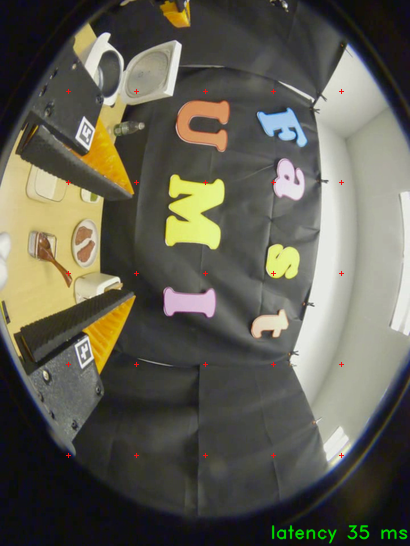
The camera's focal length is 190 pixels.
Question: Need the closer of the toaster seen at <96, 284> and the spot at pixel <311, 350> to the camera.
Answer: The toaster seen at <96, 284>.

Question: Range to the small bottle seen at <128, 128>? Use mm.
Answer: Approx. 521 mm.

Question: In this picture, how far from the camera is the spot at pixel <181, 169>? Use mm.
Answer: Approx. 772 mm.

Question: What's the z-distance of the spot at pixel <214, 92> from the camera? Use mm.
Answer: Approx. 597 mm.

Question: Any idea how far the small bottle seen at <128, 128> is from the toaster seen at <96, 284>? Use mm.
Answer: Approx. 646 mm.

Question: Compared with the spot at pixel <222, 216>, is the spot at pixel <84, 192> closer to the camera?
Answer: Yes.

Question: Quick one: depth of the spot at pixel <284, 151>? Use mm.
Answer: Approx. 767 mm.

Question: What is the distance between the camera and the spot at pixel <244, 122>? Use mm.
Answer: Approx. 688 mm.

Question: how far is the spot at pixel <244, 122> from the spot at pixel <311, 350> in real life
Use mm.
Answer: Approx. 1799 mm.

